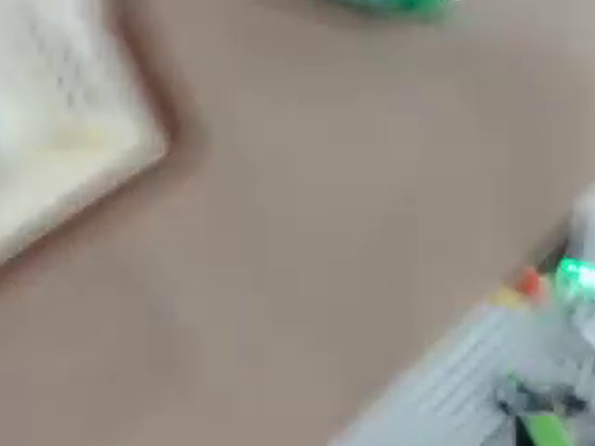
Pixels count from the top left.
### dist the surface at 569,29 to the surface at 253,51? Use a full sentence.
distance from the surface at 569,29 to the surface at 253,51 is roughly 0.430 meters

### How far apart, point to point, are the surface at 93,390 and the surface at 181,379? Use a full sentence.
From the surface at 93,390 to the surface at 181,379 it is 0.073 meters.

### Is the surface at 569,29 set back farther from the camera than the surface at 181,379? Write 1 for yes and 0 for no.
1

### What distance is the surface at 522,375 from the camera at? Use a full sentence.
In camera coordinates, the surface at 522,375 has a depth of 0.964 meters.

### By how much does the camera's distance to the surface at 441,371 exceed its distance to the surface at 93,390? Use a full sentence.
The surface at 441,371 is farther from the camera than the surface at 93,390 by 0.386 meters.

